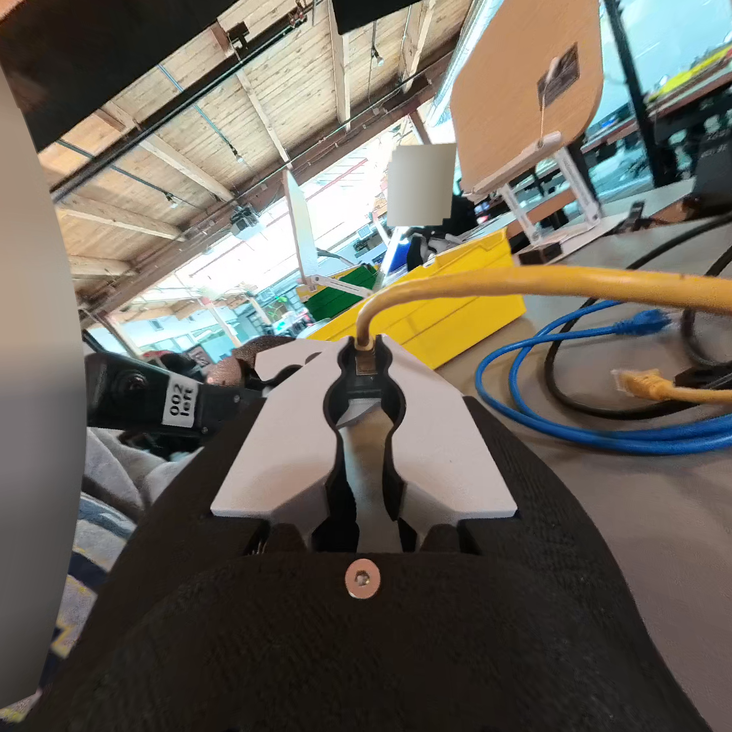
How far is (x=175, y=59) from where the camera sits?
111.41 inches

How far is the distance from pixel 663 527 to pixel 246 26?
4.269 m

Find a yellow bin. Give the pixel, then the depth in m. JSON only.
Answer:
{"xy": [455, 309], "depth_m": 0.354}

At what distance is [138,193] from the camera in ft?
14.192

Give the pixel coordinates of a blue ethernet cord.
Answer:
[594,434]

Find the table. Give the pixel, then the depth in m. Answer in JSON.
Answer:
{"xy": [648, 534], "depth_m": 0.122}

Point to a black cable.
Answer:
[569,401]

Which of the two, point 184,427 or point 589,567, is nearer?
point 589,567

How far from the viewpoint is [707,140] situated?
0.409 meters

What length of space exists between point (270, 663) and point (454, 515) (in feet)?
0.129

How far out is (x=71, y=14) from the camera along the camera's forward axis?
1.599 m

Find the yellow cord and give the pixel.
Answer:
[554,281]

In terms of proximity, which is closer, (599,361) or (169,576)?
(169,576)

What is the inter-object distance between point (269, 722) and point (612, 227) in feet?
2.136

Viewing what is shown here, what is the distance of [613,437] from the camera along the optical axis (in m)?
0.156

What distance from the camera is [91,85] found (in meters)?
1.781

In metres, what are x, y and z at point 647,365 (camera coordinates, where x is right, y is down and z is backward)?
(0.182, 0.000, -0.199)

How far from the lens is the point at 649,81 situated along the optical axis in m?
3.371

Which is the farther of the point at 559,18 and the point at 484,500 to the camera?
the point at 559,18

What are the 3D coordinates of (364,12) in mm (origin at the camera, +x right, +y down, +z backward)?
(-3, -751, -651)

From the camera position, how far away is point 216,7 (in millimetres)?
1643

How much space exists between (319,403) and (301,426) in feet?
0.035
